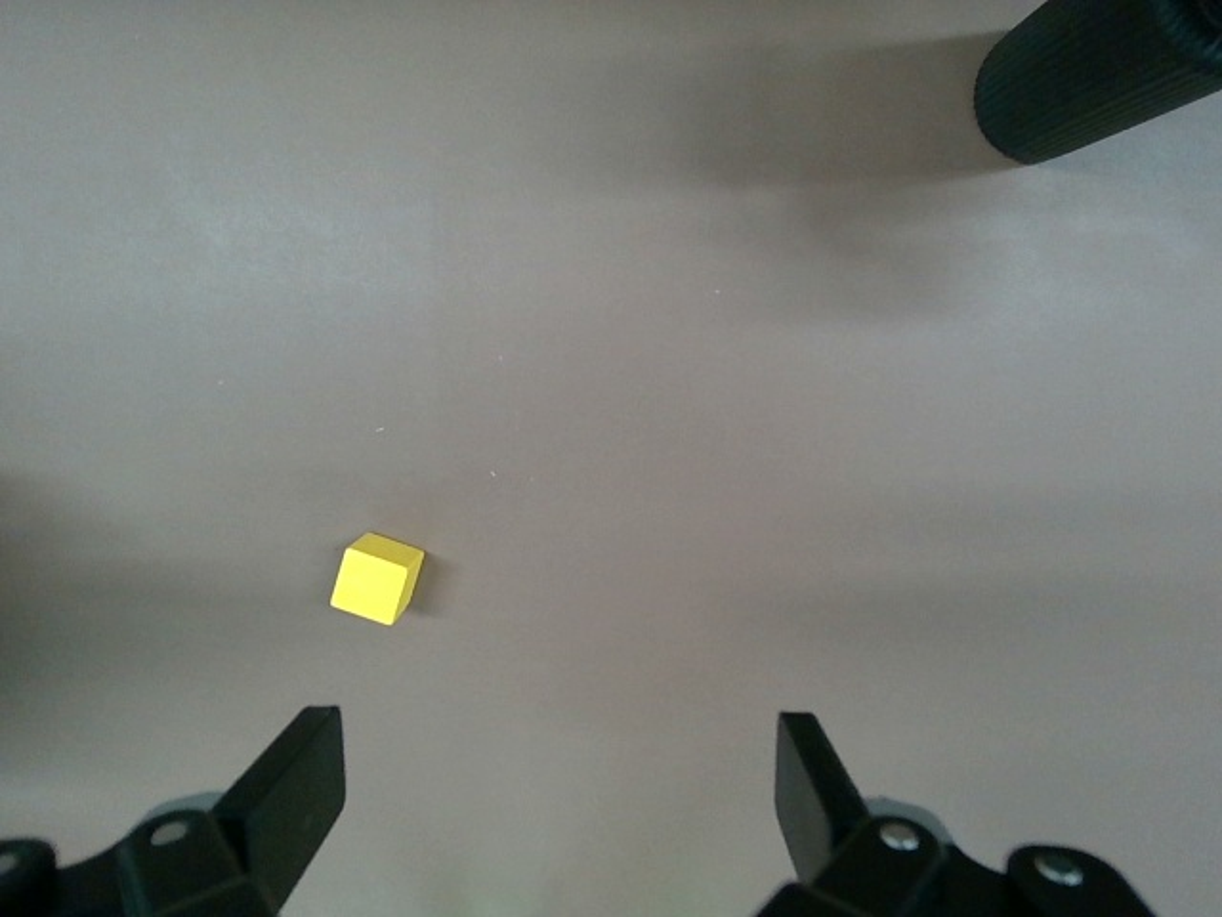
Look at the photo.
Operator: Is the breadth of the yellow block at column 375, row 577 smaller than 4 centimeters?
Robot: no
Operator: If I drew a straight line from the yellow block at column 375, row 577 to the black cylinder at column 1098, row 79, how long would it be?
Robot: About 0.559 meters apart.
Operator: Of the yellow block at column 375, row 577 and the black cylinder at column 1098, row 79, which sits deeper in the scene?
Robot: That would be the yellow block.
